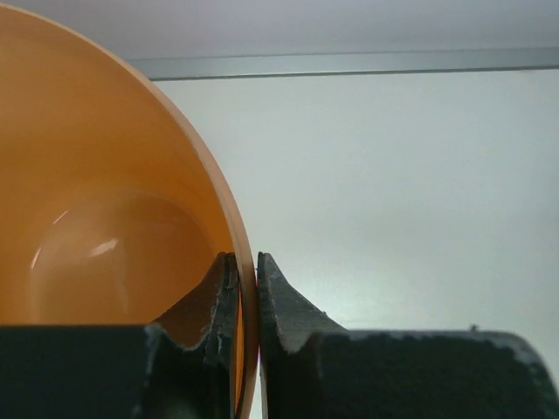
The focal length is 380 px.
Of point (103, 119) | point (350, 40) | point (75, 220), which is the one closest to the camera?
point (103, 119)

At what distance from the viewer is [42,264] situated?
0.20 metres

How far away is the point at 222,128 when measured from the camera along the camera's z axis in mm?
384

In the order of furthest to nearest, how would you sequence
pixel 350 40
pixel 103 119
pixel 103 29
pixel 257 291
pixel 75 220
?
pixel 350 40, pixel 103 29, pixel 75 220, pixel 103 119, pixel 257 291

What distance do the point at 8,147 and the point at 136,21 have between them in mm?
207

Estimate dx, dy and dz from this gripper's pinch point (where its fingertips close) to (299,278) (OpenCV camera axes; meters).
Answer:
(0.030, 0.048, 0.225)

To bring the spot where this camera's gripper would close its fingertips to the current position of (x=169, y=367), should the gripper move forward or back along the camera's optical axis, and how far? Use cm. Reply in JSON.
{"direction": "back", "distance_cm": 11.6}

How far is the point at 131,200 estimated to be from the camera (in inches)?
7.67

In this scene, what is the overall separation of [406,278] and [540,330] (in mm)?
149

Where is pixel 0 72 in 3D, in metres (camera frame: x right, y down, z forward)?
(-0.118, -0.058, 0.151)

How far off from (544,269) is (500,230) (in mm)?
61

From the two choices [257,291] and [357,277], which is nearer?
[257,291]

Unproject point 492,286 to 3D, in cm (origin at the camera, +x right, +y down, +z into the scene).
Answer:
(21.6, 7.9, 39.9)

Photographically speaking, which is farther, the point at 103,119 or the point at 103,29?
the point at 103,29

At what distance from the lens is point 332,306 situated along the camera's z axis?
0.38 meters

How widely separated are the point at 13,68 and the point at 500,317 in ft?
1.47

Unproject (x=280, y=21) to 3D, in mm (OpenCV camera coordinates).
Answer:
(1, -171, 346)

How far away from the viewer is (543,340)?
39.9cm

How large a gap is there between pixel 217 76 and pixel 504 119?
311mm

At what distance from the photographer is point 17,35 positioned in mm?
139

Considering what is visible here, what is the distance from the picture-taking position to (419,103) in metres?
0.41

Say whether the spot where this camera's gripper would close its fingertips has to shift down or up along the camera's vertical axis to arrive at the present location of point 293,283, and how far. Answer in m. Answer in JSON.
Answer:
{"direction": "down", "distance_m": 0.052}

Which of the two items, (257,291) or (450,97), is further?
(450,97)

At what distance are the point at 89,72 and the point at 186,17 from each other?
21.7 cm

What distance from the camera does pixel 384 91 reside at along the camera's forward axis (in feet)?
1.35

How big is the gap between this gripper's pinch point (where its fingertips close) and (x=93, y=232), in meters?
0.10

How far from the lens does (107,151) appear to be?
0.593 ft
